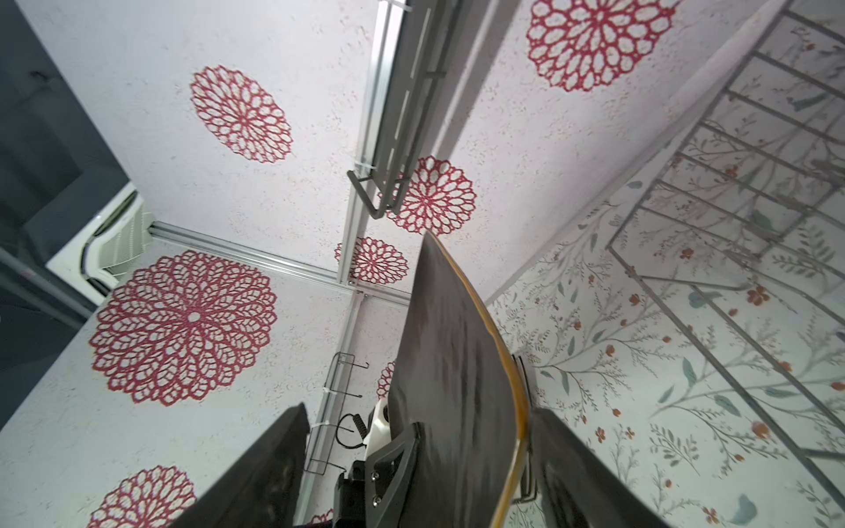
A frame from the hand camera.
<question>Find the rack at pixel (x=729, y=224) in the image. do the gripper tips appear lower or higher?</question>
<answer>lower</answer>
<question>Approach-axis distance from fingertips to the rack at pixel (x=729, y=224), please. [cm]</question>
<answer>23.3</answer>
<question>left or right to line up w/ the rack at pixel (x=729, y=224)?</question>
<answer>right</answer>
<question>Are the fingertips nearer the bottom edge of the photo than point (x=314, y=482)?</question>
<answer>no</answer>
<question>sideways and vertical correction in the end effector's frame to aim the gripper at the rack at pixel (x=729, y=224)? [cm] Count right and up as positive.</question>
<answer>(33.6, -2.6)</answer>
